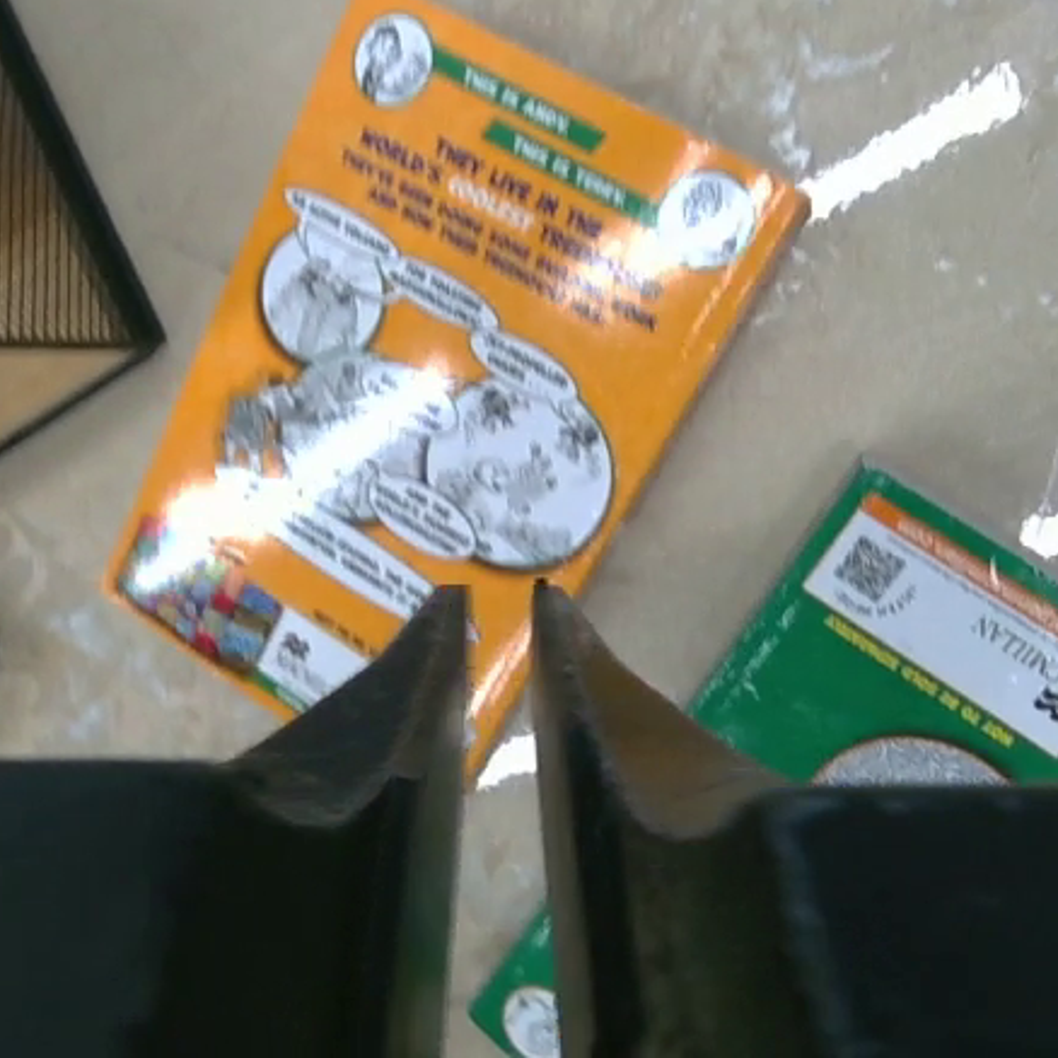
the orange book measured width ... 12.9 cm
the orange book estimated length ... 19.3 cm
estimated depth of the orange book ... 24.2 cm
